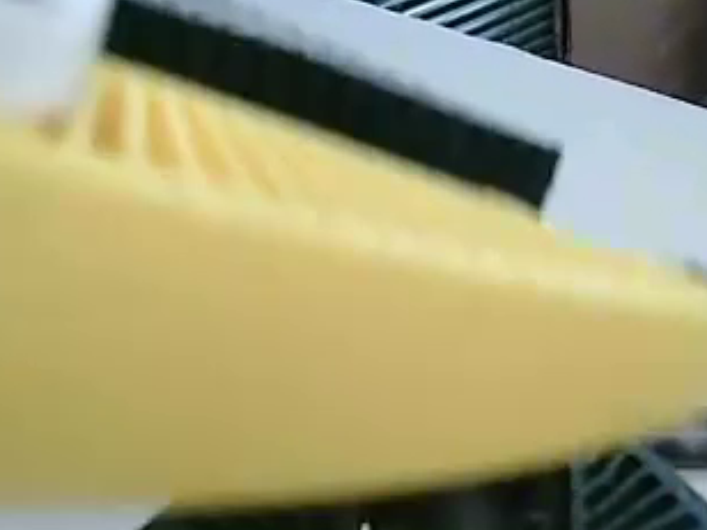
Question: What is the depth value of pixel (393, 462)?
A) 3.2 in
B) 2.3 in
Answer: A)

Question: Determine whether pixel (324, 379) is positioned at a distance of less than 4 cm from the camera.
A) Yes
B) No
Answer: B)

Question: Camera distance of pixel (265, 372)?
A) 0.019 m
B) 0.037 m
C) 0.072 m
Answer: C)

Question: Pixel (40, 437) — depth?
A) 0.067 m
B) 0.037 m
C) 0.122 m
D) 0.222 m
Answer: A)

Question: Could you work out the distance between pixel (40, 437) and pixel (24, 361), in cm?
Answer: 0.5 cm

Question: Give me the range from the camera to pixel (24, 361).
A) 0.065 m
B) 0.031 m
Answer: A)

